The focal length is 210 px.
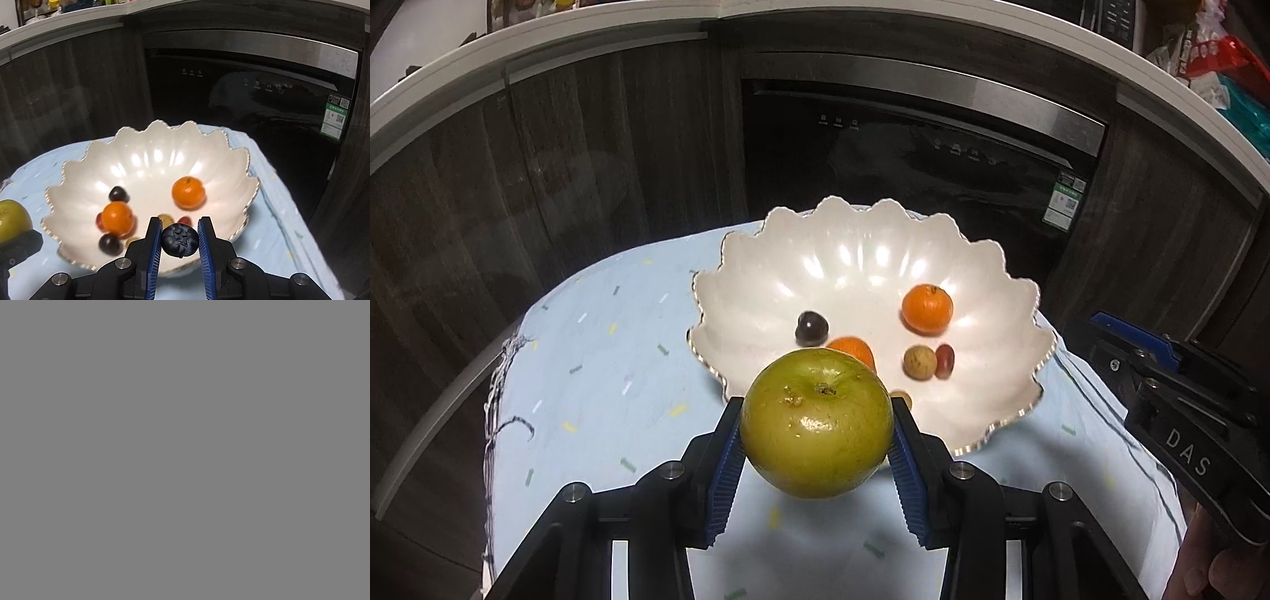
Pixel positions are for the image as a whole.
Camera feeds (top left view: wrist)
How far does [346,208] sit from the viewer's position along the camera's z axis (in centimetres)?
35.9

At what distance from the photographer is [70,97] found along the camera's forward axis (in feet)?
1.78

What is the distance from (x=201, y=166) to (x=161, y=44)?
0.41m

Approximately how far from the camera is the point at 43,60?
17.29 inches

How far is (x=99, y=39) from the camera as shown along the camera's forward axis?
53.7 cm

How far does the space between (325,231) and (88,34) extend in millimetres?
842

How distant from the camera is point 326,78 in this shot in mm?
299

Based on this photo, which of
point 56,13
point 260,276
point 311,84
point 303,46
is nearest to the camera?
point 260,276

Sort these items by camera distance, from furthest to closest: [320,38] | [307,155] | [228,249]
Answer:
1. [307,155]
2. [320,38]
3. [228,249]

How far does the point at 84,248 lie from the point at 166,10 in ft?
1.86

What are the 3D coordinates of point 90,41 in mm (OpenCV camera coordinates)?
(-273, -325, 522)

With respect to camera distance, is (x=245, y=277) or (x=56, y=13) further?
(x=56, y=13)

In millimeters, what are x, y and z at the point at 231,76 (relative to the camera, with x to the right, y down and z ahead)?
(106, -167, 454)

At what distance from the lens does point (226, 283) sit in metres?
0.07

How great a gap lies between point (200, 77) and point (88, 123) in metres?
0.37

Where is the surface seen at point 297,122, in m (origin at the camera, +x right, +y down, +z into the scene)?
(0.228, -0.059, 0.387)

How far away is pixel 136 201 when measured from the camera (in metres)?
0.31

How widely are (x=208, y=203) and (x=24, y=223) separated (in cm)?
22.8

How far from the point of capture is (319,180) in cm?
39.5

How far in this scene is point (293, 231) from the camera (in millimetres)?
234

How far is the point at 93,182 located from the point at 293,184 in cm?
43.5

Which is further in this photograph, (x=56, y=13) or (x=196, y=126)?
(x=56, y=13)
